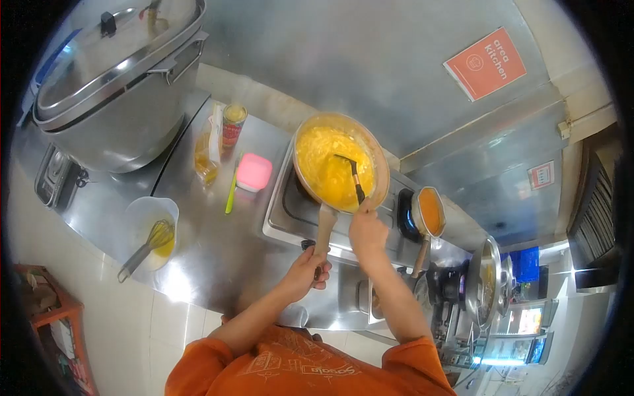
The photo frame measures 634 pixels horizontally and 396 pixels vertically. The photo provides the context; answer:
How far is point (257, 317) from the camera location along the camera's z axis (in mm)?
329

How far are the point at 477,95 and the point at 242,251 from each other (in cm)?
99.9

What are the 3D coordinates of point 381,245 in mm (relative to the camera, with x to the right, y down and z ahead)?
(121, 79, 364)

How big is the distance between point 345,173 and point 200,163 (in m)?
0.41

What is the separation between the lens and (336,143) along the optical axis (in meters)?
0.59

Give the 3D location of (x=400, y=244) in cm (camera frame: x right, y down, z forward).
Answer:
(31.3, 15.4, 70.6)

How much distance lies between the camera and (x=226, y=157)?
0.66m

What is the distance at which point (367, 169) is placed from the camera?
61.8 centimetres

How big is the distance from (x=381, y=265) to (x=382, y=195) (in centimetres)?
29.1

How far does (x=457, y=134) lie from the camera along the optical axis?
2.338ft

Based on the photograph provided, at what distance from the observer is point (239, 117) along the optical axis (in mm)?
503

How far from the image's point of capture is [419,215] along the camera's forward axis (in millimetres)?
661

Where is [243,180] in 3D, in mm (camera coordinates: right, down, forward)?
(-221, -68, 579)

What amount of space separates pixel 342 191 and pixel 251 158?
292 millimetres

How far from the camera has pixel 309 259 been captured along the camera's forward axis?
385 mm

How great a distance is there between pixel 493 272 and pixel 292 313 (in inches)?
49.18

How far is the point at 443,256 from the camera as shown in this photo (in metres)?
1.05
